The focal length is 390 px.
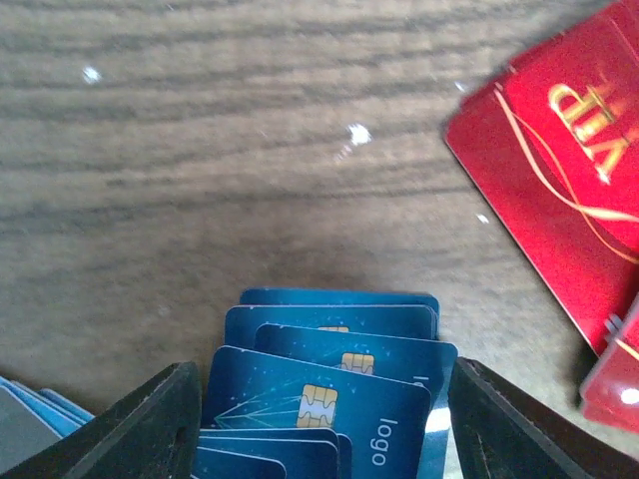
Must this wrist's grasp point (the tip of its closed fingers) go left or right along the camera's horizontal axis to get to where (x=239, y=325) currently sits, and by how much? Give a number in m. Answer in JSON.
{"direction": "left", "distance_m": 0.022}

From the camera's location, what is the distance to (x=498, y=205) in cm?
10.9

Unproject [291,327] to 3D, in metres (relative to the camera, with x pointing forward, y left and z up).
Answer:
(0.097, 0.008, -0.021)

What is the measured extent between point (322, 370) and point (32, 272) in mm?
73

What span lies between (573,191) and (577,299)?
0.031 metres

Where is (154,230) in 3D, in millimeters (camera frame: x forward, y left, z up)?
(97, 42, 3)

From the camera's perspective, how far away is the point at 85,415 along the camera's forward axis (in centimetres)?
9.3

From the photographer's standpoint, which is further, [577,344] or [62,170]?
[577,344]

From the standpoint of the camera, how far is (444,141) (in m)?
0.108

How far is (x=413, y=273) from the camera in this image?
0.107 m

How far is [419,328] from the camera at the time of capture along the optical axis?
0.100 metres

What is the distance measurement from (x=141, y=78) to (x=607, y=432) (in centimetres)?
16.4

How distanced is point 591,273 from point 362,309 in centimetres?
6.6

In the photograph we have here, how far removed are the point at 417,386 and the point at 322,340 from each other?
25 millimetres

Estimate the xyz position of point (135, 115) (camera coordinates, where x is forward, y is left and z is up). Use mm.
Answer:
(97, 47, 32)

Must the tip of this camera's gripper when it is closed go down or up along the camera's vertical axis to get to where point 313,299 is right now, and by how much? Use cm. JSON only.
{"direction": "up", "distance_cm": 2.0}

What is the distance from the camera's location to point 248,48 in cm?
10.1

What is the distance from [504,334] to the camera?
11.1 centimetres

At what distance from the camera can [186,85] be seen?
0.324 feet

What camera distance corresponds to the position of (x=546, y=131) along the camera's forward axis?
0.349 feet

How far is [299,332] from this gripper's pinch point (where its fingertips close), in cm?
1.4

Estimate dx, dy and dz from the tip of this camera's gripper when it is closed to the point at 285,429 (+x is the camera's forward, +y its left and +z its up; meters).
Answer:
(-0.004, 0.010, -0.009)

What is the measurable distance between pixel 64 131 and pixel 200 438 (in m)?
0.081
